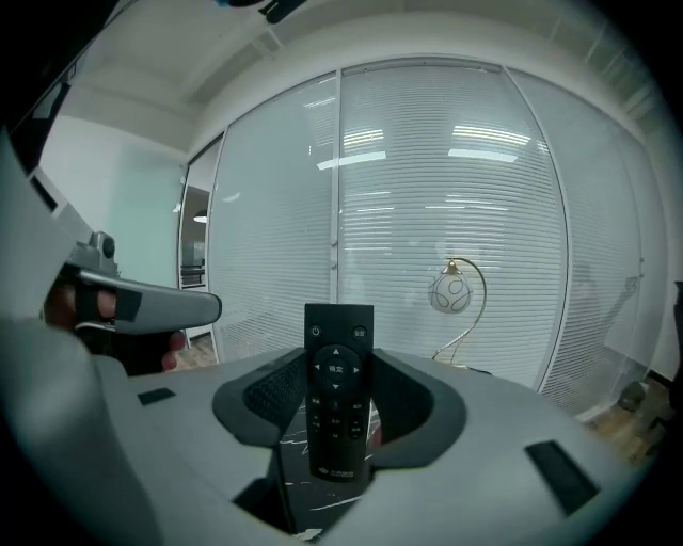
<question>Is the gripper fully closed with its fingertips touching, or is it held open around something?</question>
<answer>It is held partly open around something between its fingers.</answer>
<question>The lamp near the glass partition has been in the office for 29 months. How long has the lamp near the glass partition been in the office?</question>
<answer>It has been in the office for 29 months.</answer>
<question>The point at column 421, row 175 — depth?</question>
<answer>55.7 centimetres.</answer>
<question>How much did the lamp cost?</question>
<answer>Can't tell from the photo.</answer>
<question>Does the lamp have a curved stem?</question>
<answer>Yes, the lamp's stem is curved.</answer>
